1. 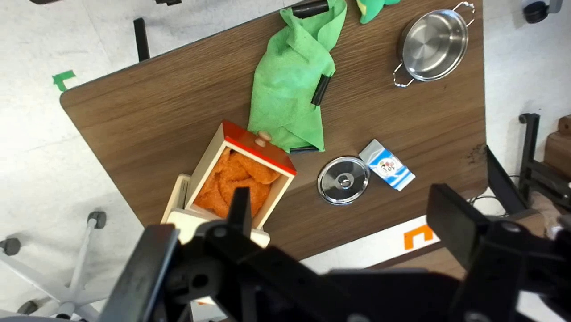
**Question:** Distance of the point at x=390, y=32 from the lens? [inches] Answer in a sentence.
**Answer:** Measured from the camera, the point at x=390, y=32 is 19.5 inches away.

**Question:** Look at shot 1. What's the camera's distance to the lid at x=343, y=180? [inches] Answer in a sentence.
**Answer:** The z-distance from the camera to the lid at x=343, y=180 is 23.8 inches.

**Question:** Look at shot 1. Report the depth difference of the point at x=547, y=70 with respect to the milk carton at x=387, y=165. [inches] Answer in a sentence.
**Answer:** The point at x=547, y=70 sits deeper in the scene than the milk carton at x=387, y=165, by 29.6 inches.

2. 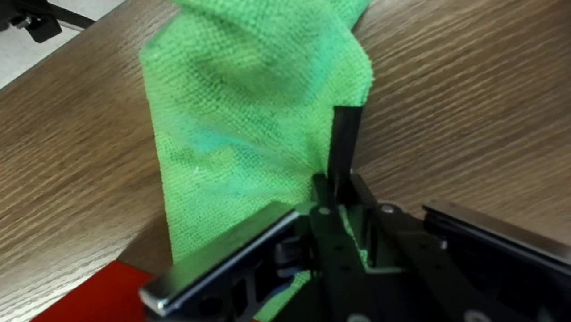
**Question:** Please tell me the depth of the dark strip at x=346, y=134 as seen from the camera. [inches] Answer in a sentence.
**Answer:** From where the picture was taken, the dark strip at x=346, y=134 is about 5.9 inches away.

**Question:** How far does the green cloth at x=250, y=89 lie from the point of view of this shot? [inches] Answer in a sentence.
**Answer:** From the lens, the green cloth at x=250, y=89 is about 6.1 inches away.

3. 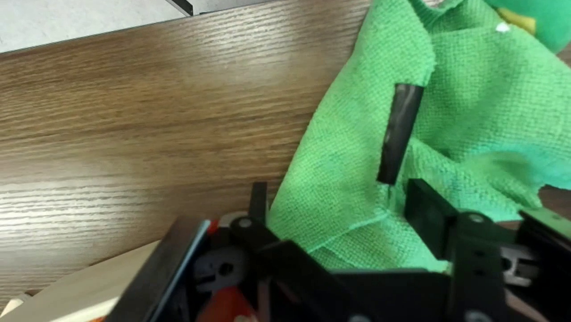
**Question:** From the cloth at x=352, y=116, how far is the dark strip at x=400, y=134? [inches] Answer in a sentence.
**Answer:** In the real scene, the cloth at x=352, y=116 and the dark strip at x=400, y=134 are separated by 1.1 inches, point to point.

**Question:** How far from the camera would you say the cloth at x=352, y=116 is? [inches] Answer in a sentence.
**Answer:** The cloth at x=352, y=116 lies at roughly 7.1 inches from the camera.

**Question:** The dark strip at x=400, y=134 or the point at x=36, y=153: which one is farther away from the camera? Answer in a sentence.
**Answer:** Given the dark strip at x=400, y=134 and the point at x=36, y=153, the farther one from the lens is the point at x=36, y=153.

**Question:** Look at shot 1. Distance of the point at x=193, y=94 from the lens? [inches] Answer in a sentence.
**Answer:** The distance between the lens and the point at x=193, y=94 is 19.4 inches.

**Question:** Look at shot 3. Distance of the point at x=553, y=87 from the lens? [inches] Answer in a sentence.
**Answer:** The distance between the lens and the point at x=553, y=87 is 6.1 inches.

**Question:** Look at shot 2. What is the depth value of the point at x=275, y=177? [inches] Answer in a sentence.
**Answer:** The depth of the point at x=275, y=177 is 7.1 inches.

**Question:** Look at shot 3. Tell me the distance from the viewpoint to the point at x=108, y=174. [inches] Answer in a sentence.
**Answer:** The estimated depth of the point at x=108, y=174 from the camera is 9.7 inches.

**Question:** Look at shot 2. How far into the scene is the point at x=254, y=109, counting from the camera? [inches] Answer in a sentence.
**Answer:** The point at x=254, y=109 is at a depth of 6.4 inches.

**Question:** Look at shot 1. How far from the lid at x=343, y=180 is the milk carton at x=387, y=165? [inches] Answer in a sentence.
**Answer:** The milk carton at x=387, y=165 and the lid at x=343, y=180 sit about 3.3 inches from each other.

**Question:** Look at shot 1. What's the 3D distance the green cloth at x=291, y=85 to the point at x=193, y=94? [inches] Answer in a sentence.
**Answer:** The straight-line distance between the green cloth at x=291, y=85 and the point at x=193, y=94 is 5.8 inches.

